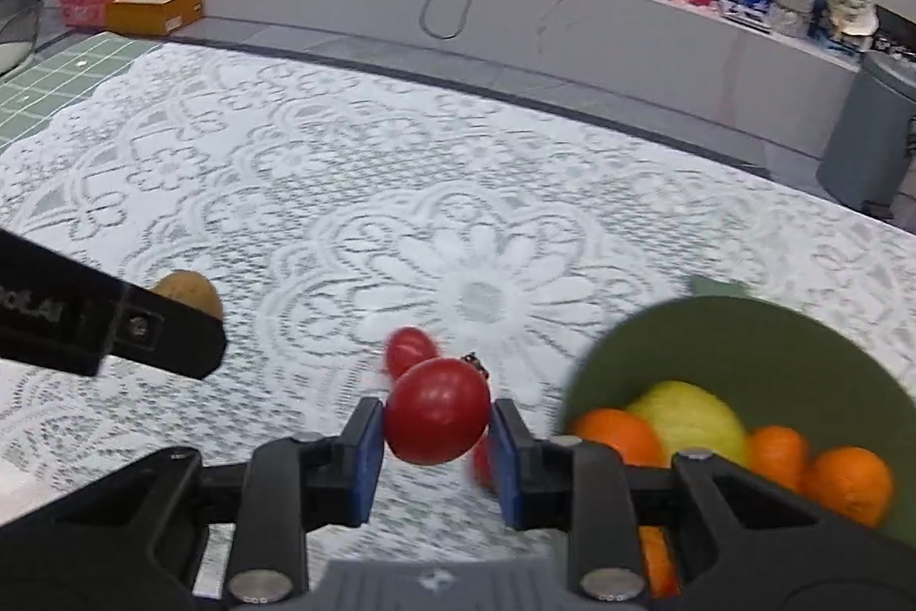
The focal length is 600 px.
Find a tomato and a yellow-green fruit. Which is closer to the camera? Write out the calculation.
Tomato: at (436, 409), depth ≈ 13.6 cm
Yellow-green fruit: at (191, 285), depth ≈ 16.7 cm
Depths: 13.6 < 16.7
Answer: tomato
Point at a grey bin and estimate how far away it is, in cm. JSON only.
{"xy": [889, 105], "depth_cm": 114.8}
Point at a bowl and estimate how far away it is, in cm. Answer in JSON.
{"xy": [765, 358], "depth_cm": 25.9}
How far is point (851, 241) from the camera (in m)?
0.46
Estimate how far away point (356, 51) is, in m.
1.71
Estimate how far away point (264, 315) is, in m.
0.34
